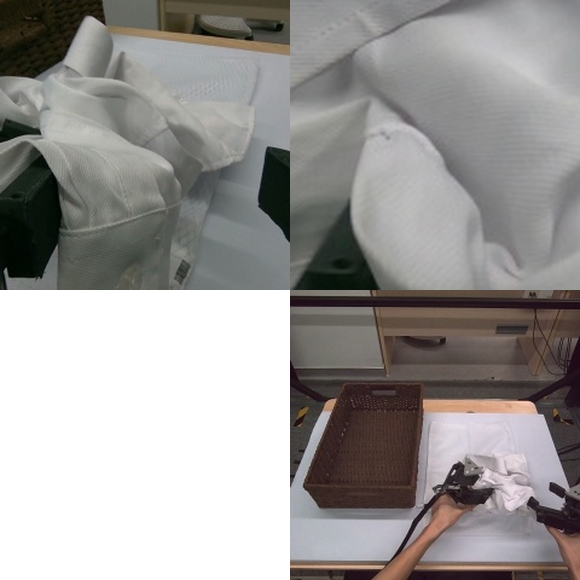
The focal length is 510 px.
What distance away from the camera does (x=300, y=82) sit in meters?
0.09

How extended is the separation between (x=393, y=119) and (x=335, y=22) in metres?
0.02

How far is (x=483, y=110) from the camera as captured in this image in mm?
80

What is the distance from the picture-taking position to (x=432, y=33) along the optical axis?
0.09m

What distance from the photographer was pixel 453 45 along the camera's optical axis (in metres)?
0.08

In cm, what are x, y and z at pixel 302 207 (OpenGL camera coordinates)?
(-2.4, -1.2, -9.2)

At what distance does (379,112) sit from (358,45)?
0.039 ft

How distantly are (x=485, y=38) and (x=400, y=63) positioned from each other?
15 millimetres

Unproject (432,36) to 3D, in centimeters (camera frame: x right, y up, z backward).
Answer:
(0.0, 1.8, -8.5)

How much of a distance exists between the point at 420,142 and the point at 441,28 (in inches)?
0.75

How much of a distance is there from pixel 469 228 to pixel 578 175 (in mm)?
18

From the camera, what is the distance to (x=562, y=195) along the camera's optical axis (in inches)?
2.93

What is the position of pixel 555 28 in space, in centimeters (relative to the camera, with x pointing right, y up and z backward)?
(2.0, 1.9, -8.5)

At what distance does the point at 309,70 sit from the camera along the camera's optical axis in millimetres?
90

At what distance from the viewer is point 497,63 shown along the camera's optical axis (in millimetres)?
80

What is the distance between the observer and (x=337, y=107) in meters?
0.09

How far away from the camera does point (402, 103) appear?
89 millimetres
